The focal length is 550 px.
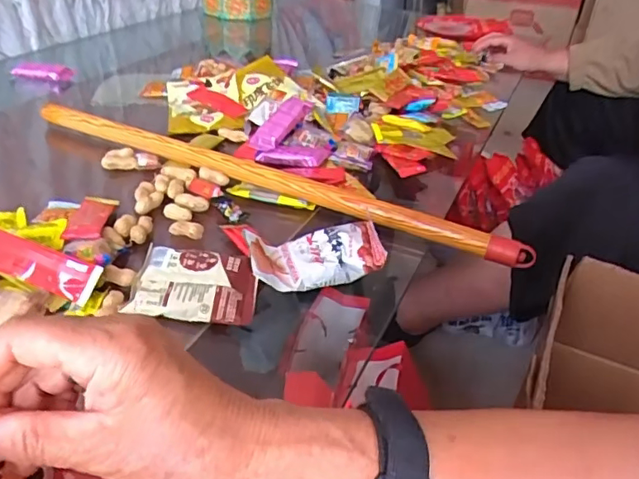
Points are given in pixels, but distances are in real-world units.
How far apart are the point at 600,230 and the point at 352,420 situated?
1.736ft

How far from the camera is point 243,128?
28.32 inches

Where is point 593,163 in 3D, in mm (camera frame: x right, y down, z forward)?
(349, -96, 705)

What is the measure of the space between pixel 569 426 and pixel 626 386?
566mm

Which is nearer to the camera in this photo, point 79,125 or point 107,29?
point 79,125

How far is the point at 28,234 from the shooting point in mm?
492

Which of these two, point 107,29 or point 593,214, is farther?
point 107,29

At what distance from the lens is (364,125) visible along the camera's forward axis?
2.391ft

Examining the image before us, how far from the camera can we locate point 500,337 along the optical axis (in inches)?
43.67

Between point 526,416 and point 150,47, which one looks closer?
point 526,416

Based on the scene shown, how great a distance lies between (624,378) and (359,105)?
0.529 m

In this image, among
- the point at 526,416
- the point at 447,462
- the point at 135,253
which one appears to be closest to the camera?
the point at 447,462

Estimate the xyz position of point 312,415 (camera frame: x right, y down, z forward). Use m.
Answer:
(-0.004, 0.088, 0.277)

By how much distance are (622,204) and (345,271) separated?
392 millimetres

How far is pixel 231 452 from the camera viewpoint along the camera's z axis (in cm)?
24.2

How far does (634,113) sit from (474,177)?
0.418m

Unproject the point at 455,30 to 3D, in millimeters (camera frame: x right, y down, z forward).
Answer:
(281, -435, 1147)

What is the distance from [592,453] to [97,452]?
24.0 centimetres

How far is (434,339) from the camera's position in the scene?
1125mm

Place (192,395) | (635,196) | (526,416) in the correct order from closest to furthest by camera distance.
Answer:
(192,395) < (526,416) < (635,196)

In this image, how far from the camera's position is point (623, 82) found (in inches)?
39.35

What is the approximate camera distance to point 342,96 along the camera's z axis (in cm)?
76.6

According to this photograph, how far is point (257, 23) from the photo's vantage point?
1135 mm
